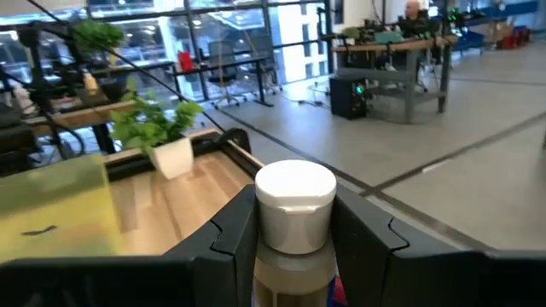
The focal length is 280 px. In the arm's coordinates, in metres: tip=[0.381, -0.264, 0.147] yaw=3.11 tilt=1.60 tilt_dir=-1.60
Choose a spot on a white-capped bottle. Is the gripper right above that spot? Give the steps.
White-capped bottle: pixel (294, 223)
Where the gripper would land: (298, 199)
Gap right in the picture ≈ -0.002 m
Gap up in the picture ≈ -0.020 m
Picture right, in the arm's axes = (cos(yaw), sin(yaw)) = (cos(3.11), sin(3.11)) = (-1.000, 0.032)
Picture up, in the arm's axes = (-sin(yaw), cos(yaw)) = (-0.032, -1.000)
Move = gap right × picture right + gap up × picture up = -0.002 × (-1.000, 0.032) + (-0.020) × (-0.032, -1.000) = (0.003, 0.020) m
New position = tip + move = (0.381, -0.264) + (0.003, 0.020) = (0.384, -0.244) m
Distance to move = √(0.003² + 0.020²) = 0.02022 m
Lined up (within 0.02 m)? 0.02022 ≥ 0.02, so no
